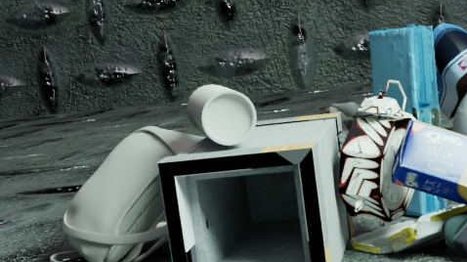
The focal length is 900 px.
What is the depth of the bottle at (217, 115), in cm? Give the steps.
Edge pixels: (188, 114), (256, 114)
Physical size ≈ 7.1 cm
Apparent size = 256 - 188 = 68 px
Depth = focal length * physical size / apparent size = 900 * 7.1 / 68 = 94.0 cm
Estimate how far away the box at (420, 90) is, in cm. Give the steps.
Edge pixels: (398, 28), (419, 215)
Physical size ≈ 23.3 cm
Apparent size = sqrt((419 - 398)^2 + (215 - 28)^2) = 188 px
Depth = focal length * physical size / apparent size = 900 * 23.3 / 188 = 111.5 cm
